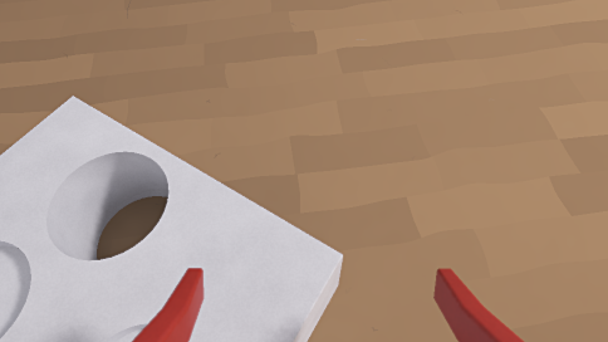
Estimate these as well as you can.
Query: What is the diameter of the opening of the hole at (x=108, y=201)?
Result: 5.2 cm
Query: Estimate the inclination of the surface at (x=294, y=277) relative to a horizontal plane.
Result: 0°
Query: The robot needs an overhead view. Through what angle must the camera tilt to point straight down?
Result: 30°
